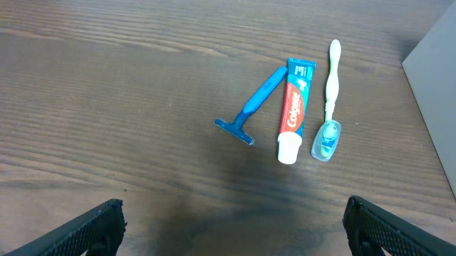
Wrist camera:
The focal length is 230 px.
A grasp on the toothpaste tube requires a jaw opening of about 21 mm.
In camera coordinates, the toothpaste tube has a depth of 271 mm.
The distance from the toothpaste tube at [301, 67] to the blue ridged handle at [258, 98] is 75 mm.
